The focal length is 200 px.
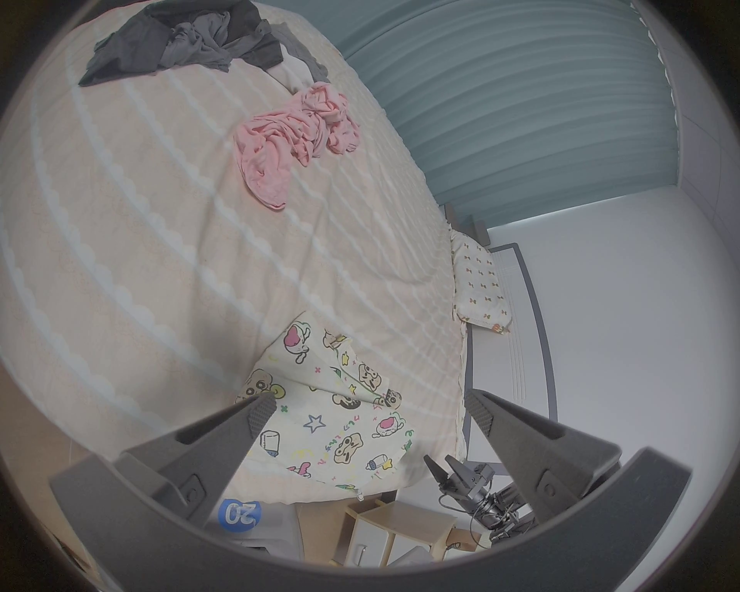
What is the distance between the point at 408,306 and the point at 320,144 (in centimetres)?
43.7

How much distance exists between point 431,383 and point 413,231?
0.521 m

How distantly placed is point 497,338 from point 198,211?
1.302 m

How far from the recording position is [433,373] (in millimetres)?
600

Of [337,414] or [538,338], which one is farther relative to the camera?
[538,338]

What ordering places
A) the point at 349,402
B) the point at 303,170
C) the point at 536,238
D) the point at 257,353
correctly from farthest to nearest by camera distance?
1. the point at 536,238
2. the point at 303,170
3. the point at 349,402
4. the point at 257,353

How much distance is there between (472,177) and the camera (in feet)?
4.129

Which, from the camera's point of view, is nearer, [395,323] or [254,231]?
[254,231]

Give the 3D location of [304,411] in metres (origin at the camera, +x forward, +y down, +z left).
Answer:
(0.188, 0.122, 0.068)

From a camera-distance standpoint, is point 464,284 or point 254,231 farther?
point 464,284

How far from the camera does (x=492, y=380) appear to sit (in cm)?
89.9

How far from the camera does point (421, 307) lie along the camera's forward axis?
0.611m

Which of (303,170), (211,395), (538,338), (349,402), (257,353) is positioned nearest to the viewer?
(211,395)

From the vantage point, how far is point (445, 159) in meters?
1.196

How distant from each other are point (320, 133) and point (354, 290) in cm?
31.1

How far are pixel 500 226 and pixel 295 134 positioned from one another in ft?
5.949

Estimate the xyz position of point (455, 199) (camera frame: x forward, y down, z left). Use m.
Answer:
(1.496, -0.811, -0.731)

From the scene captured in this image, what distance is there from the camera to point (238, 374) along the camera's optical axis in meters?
0.185

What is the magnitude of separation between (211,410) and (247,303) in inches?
4.86

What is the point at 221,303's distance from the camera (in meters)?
0.187

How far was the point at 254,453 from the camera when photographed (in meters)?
0.154

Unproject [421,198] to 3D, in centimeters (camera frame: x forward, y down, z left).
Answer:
(91.8, -48.5, -26.3)

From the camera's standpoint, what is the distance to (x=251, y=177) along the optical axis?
22.4 centimetres
